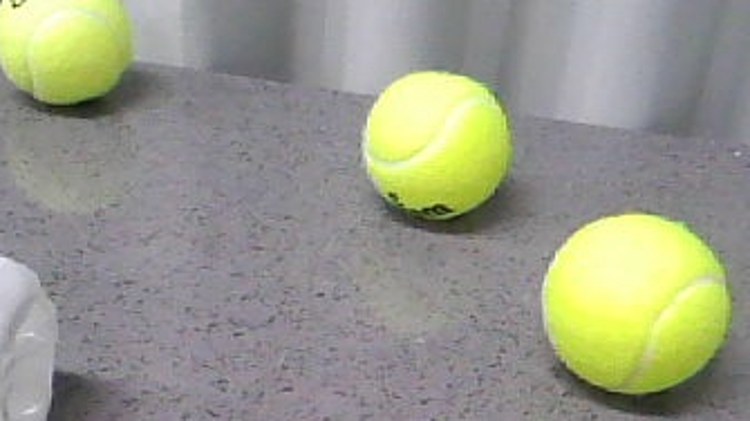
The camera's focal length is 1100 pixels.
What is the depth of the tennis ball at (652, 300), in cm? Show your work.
Physical span ≈ 6.4 cm
Edges: (545, 318), (726, 288)
Span in the image = √((726 - 545)² + (318 - 288)²) = 183 px
Depth = focal length · physical span / span in the image = 1100 · 6.4 / 183 = 38.5 cm
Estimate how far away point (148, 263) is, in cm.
46.3
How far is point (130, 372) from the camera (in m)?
0.40
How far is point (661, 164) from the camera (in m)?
0.59
